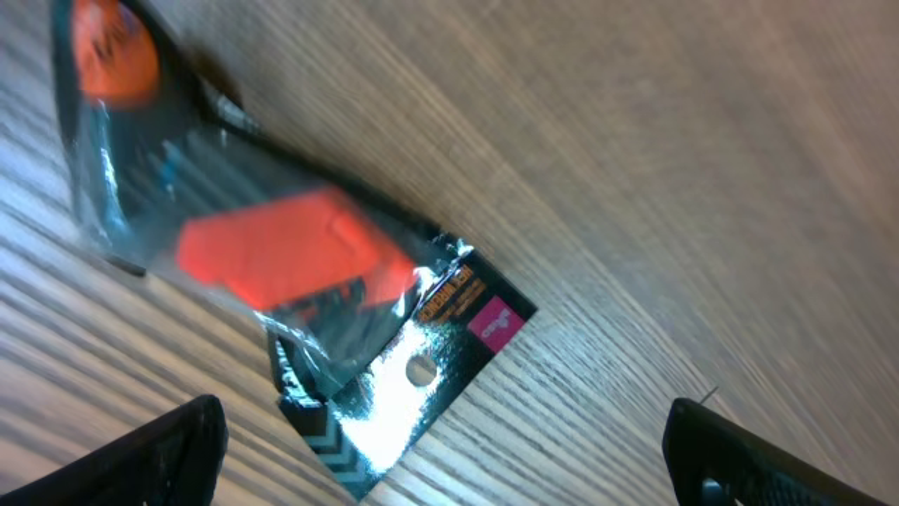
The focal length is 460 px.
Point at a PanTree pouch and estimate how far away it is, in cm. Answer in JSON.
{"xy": [207, 210], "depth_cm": 10.5}
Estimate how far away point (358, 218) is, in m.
0.12
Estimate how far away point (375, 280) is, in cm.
12.9
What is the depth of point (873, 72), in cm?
16.0
